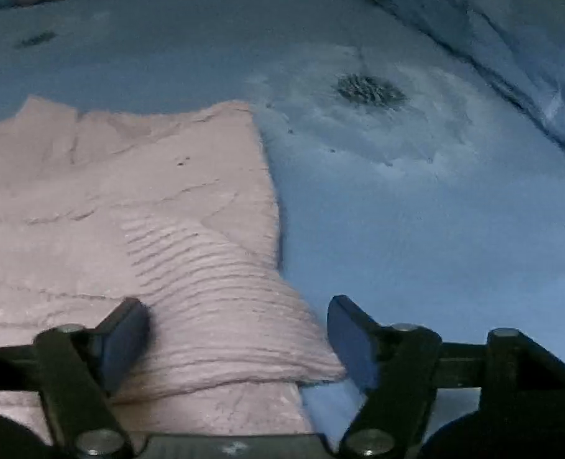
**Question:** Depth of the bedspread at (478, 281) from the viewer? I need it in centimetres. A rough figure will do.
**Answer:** 19cm

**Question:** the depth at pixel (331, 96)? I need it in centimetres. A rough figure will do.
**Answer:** 31cm

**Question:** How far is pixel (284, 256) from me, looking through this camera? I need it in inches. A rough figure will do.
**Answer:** 8in

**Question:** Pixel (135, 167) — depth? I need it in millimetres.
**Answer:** 223mm

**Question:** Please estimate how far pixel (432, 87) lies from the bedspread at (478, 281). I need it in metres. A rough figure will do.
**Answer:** 0.19m

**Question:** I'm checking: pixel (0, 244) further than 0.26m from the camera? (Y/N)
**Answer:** N

